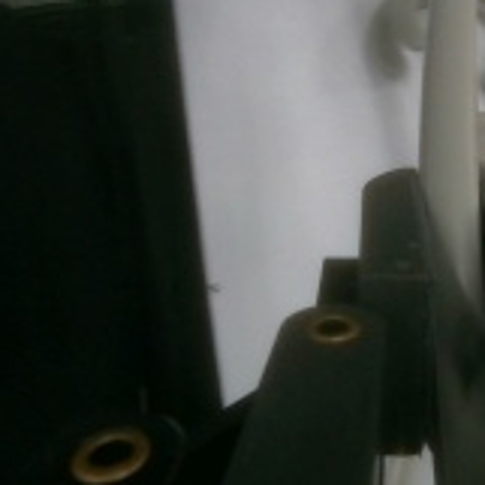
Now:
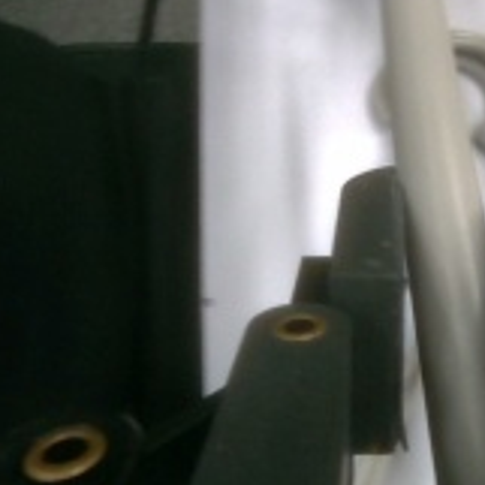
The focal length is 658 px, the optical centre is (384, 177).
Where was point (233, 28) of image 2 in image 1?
out of view
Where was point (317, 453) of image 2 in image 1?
on the gripper
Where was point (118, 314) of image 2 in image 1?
[118, 305]
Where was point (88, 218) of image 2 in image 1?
[73, 203]
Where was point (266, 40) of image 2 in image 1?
out of view
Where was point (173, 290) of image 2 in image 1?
[173, 275]
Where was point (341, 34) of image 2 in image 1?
out of view
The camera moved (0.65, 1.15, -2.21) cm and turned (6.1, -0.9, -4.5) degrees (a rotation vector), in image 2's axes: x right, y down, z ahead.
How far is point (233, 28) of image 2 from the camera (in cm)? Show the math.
In image 1: out of view, so can't triangulate
Depth by eye ≈ 30.7 cm
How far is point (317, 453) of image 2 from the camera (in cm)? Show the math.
In image 1: it moves with the camera, so can't triangulate
Depth by eye ≈ 5.3 cm
